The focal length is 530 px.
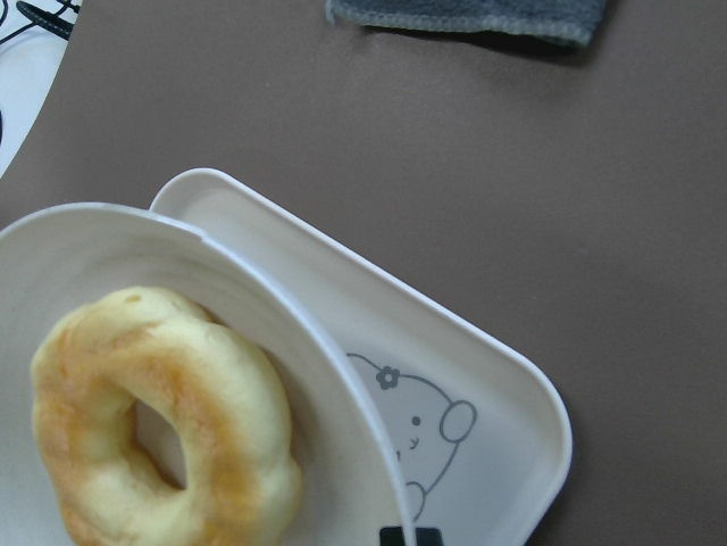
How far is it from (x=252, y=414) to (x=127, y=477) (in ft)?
0.199

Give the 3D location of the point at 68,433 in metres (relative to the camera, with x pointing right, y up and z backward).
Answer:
(-0.100, -0.055, -0.177)

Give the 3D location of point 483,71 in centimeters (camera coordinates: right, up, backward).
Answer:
(4.8, 8.1, -21.3)

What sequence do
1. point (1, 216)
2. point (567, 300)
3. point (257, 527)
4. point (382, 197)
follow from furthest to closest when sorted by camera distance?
1. point (1, 216)
2. point (382, 197)
3. point (567, 300)
4. point (257, 527)

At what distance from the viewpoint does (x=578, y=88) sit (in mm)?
198

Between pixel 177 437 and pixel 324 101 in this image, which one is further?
pixel 324 101

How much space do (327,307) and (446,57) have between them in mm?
118

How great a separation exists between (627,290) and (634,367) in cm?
2.7

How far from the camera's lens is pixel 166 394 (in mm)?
159

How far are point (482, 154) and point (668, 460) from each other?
130mm

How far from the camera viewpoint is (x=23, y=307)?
19.8 cm

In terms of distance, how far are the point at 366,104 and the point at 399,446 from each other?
0.148m

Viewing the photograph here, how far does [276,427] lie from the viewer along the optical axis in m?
0.160

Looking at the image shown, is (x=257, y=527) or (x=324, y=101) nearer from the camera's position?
(x=257, y=527)

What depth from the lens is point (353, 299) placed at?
0.753 feet

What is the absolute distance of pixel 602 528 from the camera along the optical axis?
0.188m

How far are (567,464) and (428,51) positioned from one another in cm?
17.2

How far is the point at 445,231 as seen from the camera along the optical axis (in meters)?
0.216

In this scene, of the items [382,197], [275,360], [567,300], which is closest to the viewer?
[275,360]

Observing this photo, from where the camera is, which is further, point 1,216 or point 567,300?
point 1,216

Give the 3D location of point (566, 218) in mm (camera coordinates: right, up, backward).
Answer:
(76, 20, -197)

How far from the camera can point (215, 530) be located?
158 millimetres

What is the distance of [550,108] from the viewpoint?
20.2 centimetres
